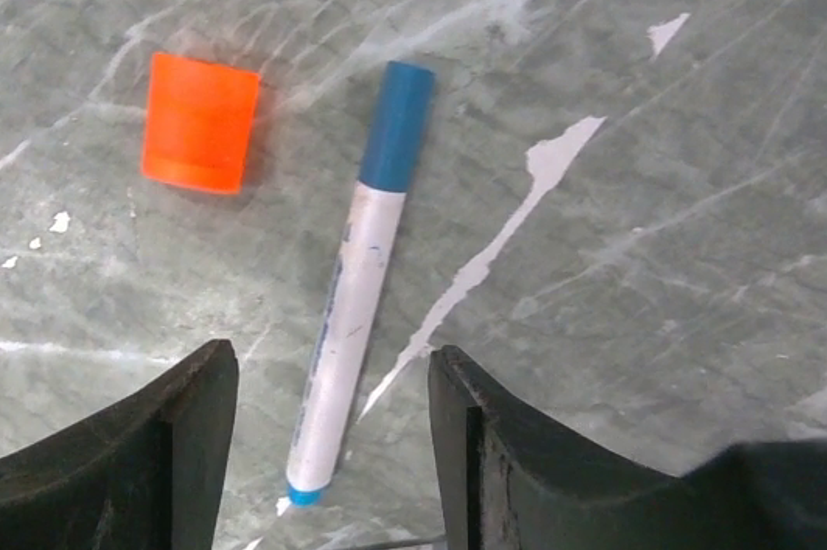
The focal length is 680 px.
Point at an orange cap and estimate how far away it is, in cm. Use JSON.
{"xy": [201, 93], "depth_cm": 16.2}
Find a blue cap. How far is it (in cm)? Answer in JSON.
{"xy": [406, 86], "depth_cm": 16.2}
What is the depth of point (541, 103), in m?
0.165
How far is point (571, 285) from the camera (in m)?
0.174
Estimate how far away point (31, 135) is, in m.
0.186
